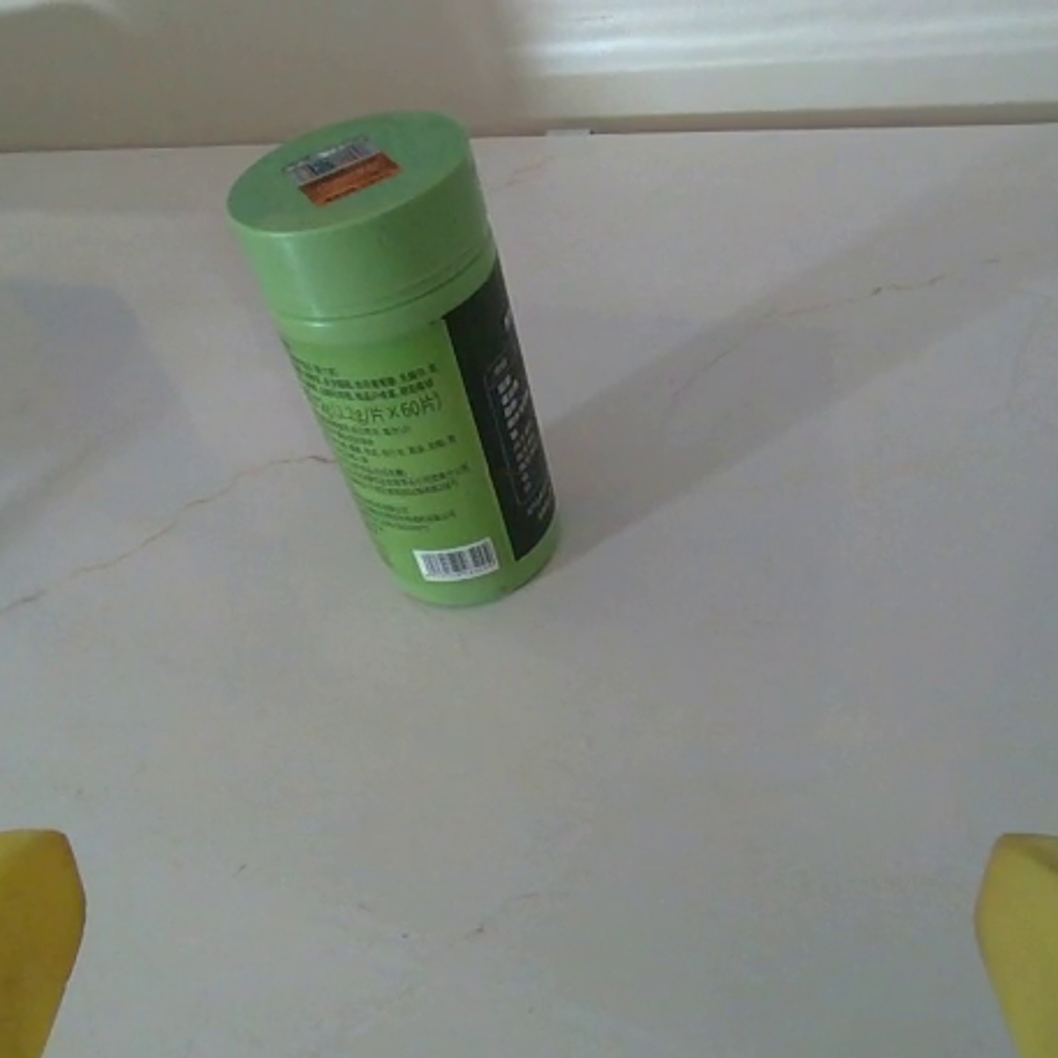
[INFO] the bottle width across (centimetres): 4.7
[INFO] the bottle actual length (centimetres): 11.4
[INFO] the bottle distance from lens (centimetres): 18.2
